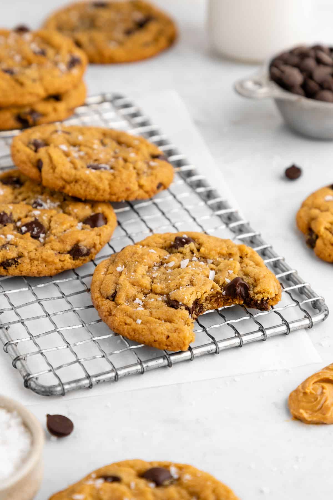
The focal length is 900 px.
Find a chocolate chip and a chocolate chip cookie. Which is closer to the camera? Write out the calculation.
Chocolate chip: at (158, 475), depth: about 34.9 cm
Chocolate chip cookie: at (178, 286), depth: about 41.8 cm
Depths: 34.9 < 41.8
Closer to the camera: chocolate chip
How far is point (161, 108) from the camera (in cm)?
61.5
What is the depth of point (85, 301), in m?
0.434
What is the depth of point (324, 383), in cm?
39.3
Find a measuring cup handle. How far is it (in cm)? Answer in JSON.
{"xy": [256, 86], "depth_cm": 54.6}
